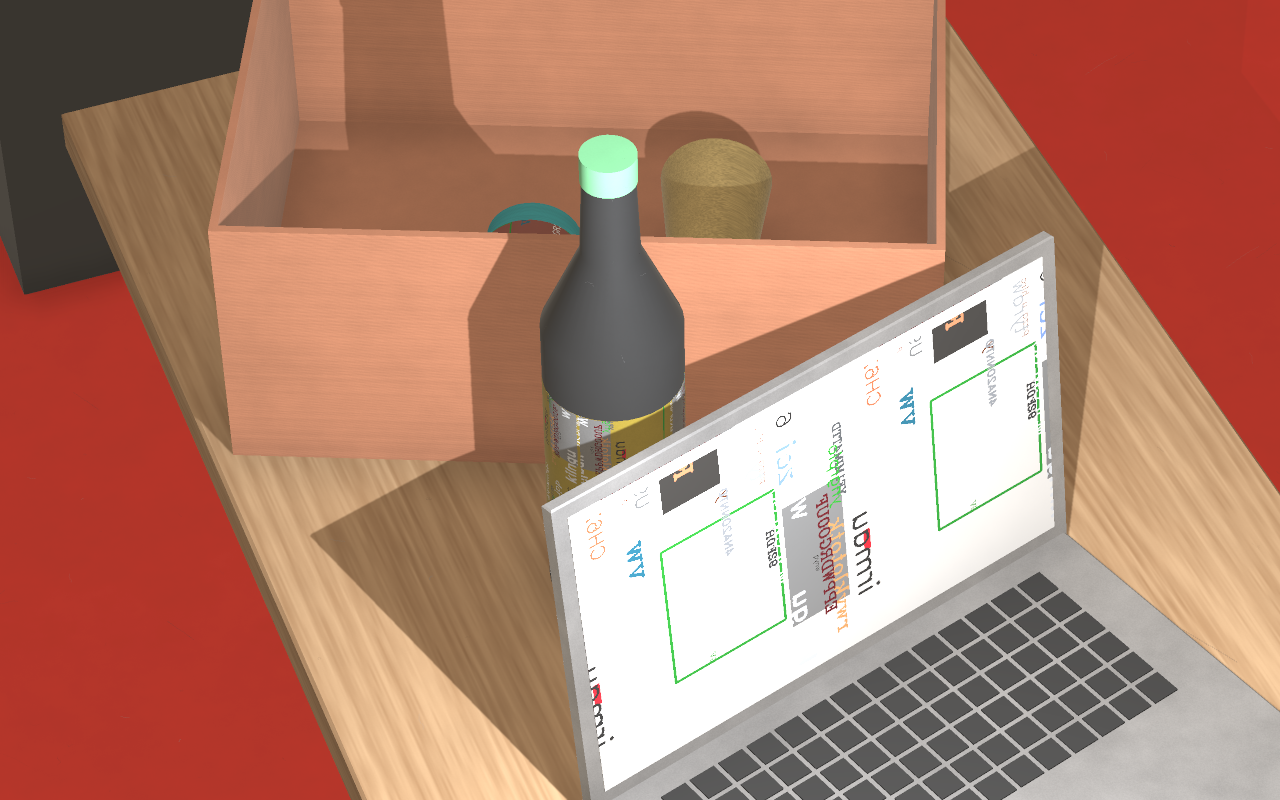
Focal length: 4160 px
<question>Which is nearer in depth, the spot at pixel column 198, row 475 or the spot at pixel column 1046, row 538?
A: the spot at pixel column 198, row 475
B: the spot at pixel column 1046, row 538</question>
<answer>B: the spot at pixel column 1046, row 538</answer>
<question>I'd like the distance from the camera to the spot at pixel column 686, row 306.
A: 2.28 metres
B: 1.24 metres
C: 0.68 metres
D: 0.37 metres</question>
<answer>A: 2.28 metres</answer>
<question>Work out how far the spot at pixel column 250, row 169 is from the spot at pixel column 198, row 475.
A: 1.28 metres
B: 0.63 metres</question>
<answer>A: 1.28 metres</answer>
